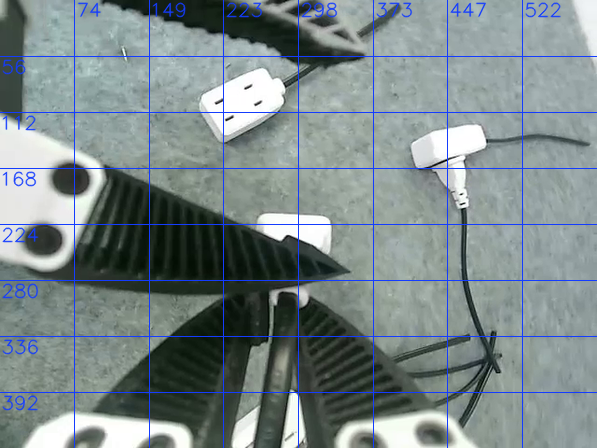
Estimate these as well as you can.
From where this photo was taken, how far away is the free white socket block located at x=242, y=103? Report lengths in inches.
about 10.5 inches

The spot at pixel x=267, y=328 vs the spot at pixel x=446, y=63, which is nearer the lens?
the spot at pixel x=267, y=328

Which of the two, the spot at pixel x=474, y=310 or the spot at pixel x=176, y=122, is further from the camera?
the spot at pixel x=474, y=310

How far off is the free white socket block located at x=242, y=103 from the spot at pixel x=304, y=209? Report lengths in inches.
about 3.2 inches

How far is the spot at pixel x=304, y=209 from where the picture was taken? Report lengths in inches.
about 11.5 inches

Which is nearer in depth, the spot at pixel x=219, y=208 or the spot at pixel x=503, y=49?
the spot at pixel x=219, y=208

